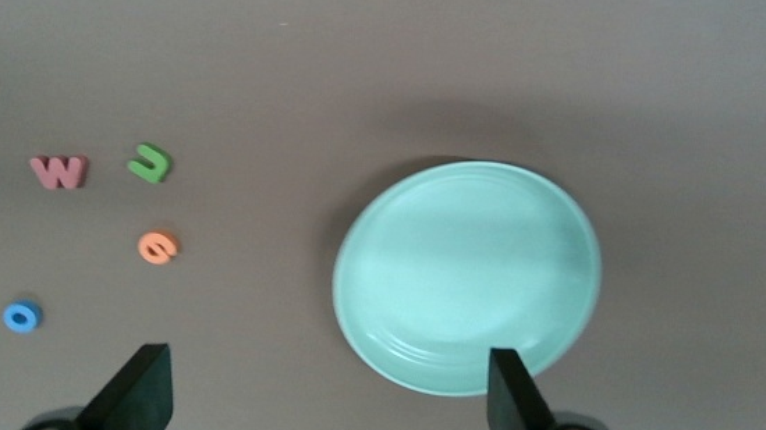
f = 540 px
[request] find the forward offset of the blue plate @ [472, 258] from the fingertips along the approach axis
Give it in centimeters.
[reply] Approximately 25.0 centimeters.
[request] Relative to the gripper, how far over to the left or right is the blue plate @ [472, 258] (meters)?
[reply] 0.093 meters to the right.
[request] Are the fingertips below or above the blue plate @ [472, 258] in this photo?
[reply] Below.
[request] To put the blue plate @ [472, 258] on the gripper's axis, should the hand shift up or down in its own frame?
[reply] Down.
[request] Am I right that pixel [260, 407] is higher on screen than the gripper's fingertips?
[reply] No.
